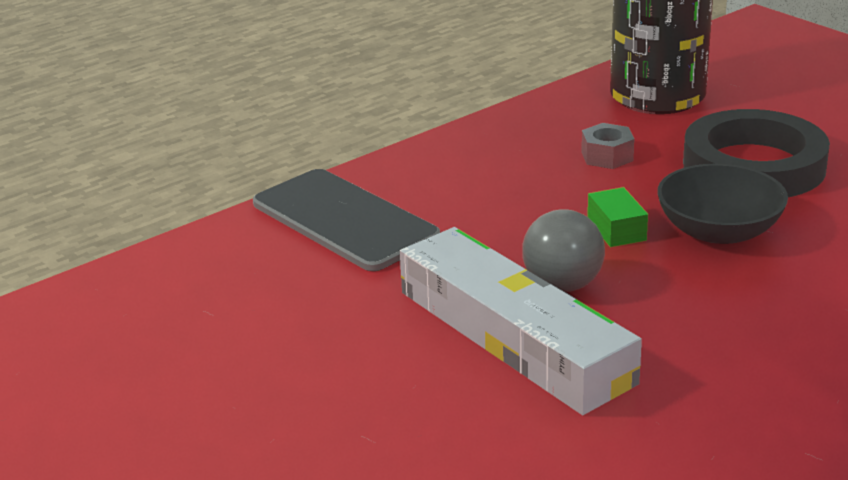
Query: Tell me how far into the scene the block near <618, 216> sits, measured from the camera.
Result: 39 inches
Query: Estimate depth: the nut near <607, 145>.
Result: 43 inches
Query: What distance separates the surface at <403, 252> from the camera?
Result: 37 inches
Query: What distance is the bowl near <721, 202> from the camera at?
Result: 41 inches
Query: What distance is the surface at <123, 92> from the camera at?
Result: 116 inches
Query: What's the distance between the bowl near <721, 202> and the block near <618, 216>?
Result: 4 inches
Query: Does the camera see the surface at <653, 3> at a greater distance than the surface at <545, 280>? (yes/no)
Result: yes
